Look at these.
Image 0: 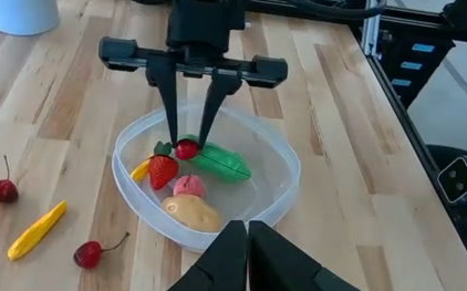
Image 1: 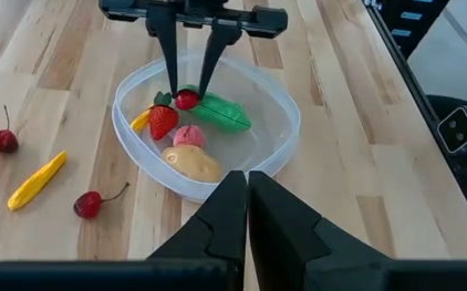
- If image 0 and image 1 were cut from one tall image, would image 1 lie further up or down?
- Down
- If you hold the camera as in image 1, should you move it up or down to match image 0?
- Up
